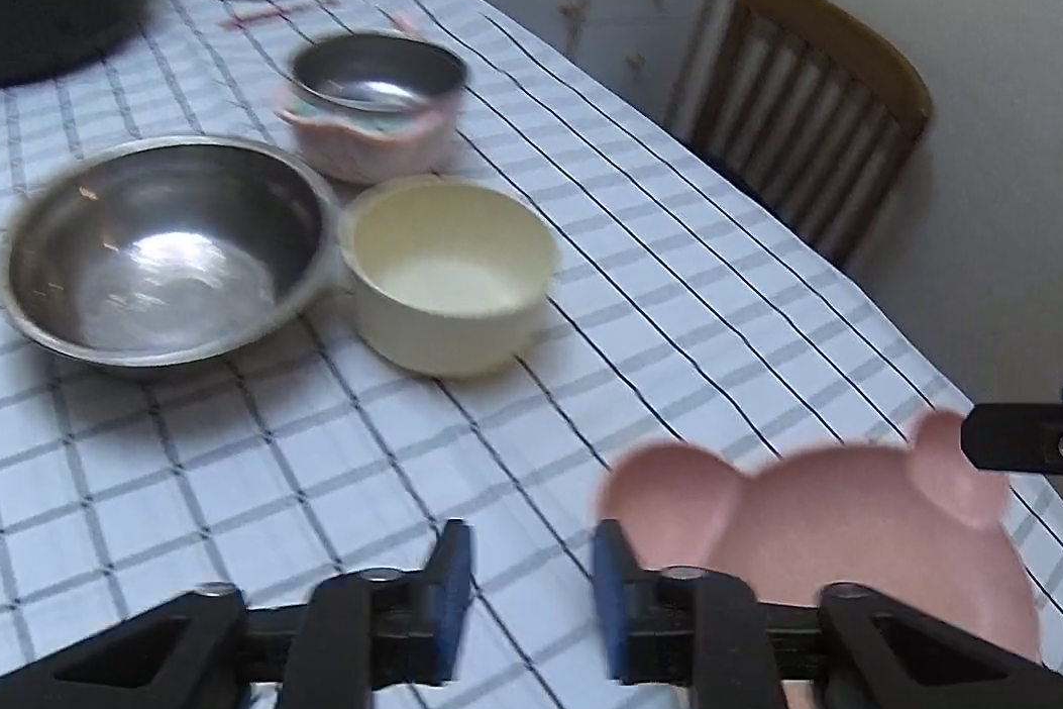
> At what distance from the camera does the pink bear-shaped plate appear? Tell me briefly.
33.3cm, roughly.
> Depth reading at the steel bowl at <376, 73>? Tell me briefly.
50.5cm, roughly.
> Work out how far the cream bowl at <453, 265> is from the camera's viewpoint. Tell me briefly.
42.3cm, roughly.
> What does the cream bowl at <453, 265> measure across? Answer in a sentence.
It measures about 10.4cm.
